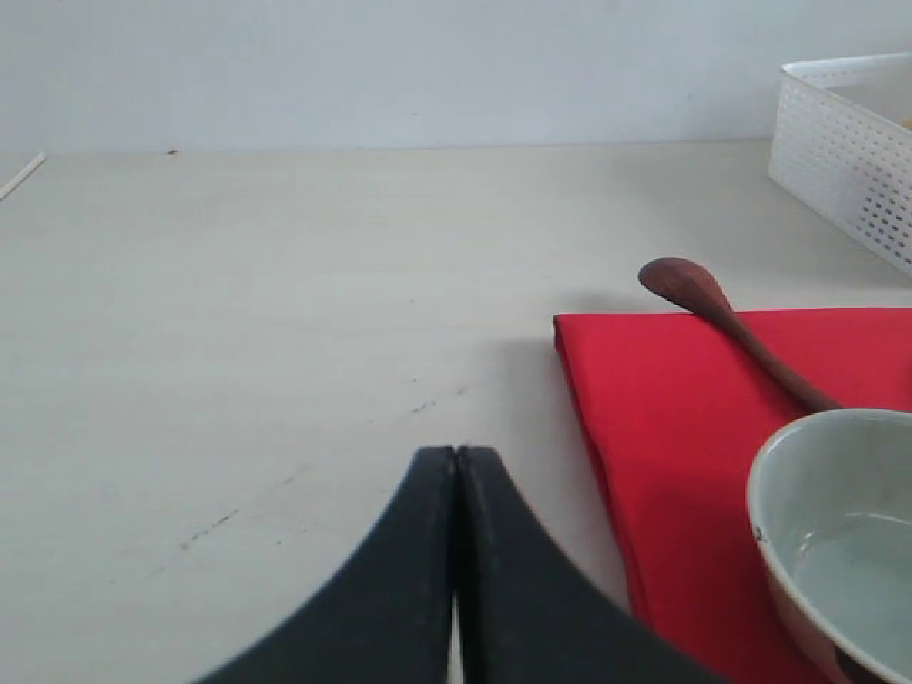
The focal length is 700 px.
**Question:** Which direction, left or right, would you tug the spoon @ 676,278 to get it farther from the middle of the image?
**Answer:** right

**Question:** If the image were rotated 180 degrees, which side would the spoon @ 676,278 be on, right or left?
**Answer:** left

